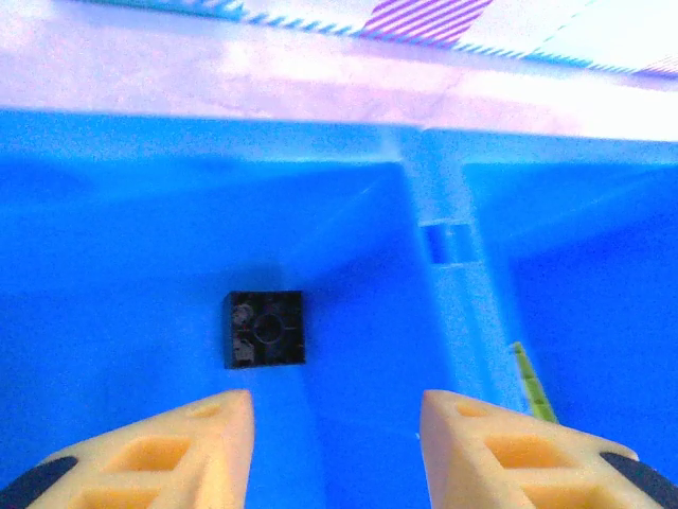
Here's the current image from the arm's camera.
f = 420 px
1. Relative to where the hand is now, is the small black cube-shaped plastic brick left or right? Reply in plain English.
The small black cube-shaped plastic brick? left.
2. How far in the gripper's pointing direction does the small black cube-shaped plastic brick lie beyond the fingertips? Reply in plain English.
0.087 metres more.
